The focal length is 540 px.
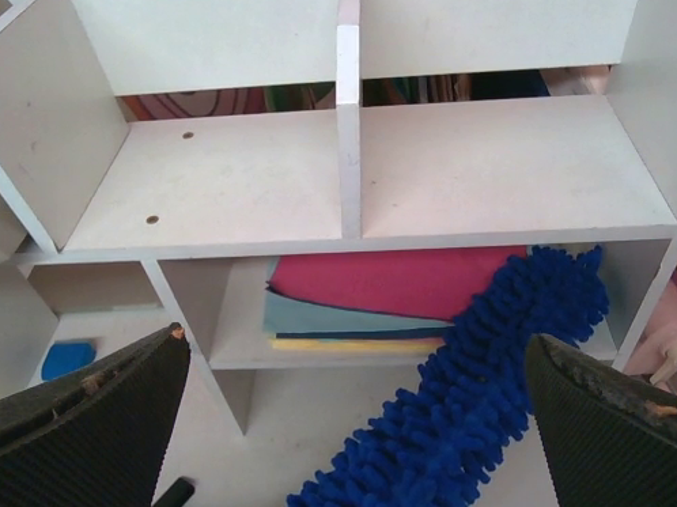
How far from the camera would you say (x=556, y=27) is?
35.6cm

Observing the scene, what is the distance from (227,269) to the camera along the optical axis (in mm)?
480

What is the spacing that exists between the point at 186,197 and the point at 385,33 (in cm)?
17.2

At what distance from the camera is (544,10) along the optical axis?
0.349 metres

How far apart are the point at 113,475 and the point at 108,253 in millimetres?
257

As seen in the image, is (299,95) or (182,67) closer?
(182,67)

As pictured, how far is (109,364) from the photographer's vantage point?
0.369ft

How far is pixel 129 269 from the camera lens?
66.0cm

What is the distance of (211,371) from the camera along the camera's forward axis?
16.88 inches

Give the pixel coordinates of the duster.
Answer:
(438, 457)

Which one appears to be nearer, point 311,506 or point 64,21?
point 311,506

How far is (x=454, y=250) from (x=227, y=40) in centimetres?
24.0

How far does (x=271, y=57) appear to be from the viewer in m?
0.384

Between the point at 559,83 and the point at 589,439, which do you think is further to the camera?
the point at 559,83

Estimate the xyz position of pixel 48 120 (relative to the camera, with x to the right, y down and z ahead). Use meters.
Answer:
(-0.174, -0.079, 0.332)

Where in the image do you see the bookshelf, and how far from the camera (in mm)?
(350,178), 286 mm

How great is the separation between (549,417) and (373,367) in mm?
424

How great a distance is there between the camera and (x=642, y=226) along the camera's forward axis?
0.990 ft

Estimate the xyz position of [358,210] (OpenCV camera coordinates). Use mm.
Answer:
(11, -24, 302)
